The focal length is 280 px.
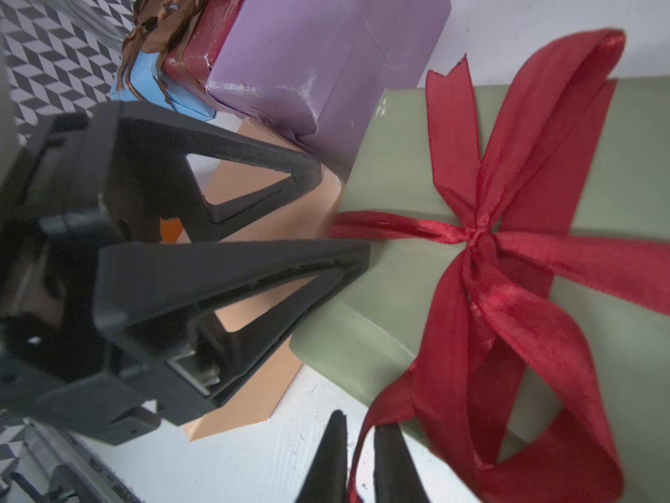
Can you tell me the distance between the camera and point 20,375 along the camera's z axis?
0.064m

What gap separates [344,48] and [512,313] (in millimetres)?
151

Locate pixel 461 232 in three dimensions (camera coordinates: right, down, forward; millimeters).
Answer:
(47, -6, 103)

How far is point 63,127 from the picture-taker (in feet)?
0.338

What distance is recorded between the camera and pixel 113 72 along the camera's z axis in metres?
0.646

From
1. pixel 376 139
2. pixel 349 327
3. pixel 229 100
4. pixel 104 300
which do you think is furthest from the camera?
pixel 229 100

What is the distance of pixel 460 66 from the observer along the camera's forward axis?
12.4 centimetres

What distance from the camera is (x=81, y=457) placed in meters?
0.331

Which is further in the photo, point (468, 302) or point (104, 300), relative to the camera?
point (468, 302)

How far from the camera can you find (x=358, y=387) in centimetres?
10.6

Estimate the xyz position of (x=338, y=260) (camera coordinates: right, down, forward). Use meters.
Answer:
(0.002, 0.003, 0.107)

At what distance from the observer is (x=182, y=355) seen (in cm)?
7.6

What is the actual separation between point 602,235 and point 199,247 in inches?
4.64

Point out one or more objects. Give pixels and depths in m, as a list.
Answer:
- red ribbon (523, 313): 0.083 m

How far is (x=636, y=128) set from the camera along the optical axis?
0.285ft

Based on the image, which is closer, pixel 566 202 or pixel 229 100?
pixel 566 202

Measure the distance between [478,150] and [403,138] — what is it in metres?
0.035

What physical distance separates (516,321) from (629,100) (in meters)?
0.077
